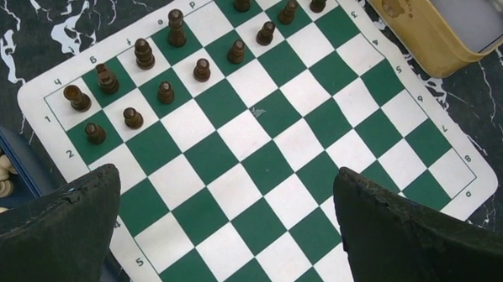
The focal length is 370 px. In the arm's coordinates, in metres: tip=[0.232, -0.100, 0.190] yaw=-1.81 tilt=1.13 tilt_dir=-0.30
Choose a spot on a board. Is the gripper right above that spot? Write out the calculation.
Board: at (226, 247)
Where the gripper would land: (202, 200)
Error right in the picture ≈ 0.021 m
Error up in the picture ≈ -0.040 m
Picture right, in the arm's axes = (cos(yaw), sin(yaw)) = (cos(-1.81), sin(-1.81)) = (-0.237, -0.972)
Picture up, in the arm's axes = (-sin(yaw), cos(yaw)) = (0.972, -0.237)
Move = error right · picture right + error up · picture up = 0.021 · (-0.237, -0.972) + (-0.040) · (0.972, -0.237) = (-0.044, -0.011) m
New position = tip + move = (0.232, -0.100) + (-0.044, -0.011) = (0.188, -0.111) m
Distance to move = √((-0.044)² + (-0.011)²) = 0.045 m
Lined up (within 0.02 m)? 0.045 ≥ 0.02, so no
